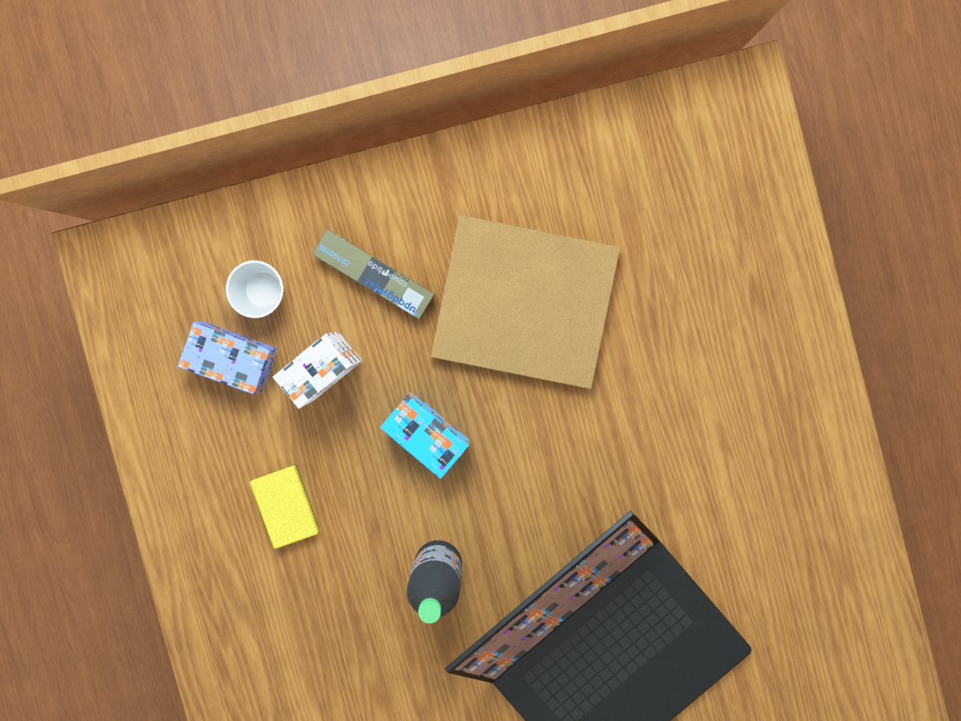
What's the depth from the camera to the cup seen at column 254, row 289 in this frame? 1.86 meters
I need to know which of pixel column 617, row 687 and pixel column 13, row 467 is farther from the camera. Pixel column 13, row 467
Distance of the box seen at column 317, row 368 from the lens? 1.71 meters
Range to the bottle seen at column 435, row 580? 1.66 meters
